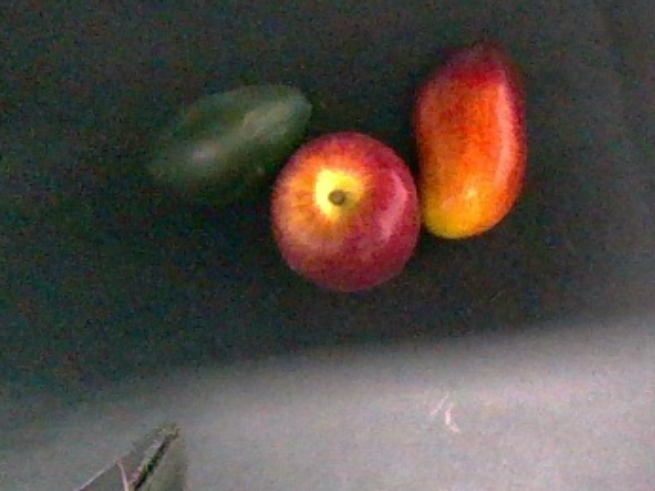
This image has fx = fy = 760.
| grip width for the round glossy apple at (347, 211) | 2.8 in |
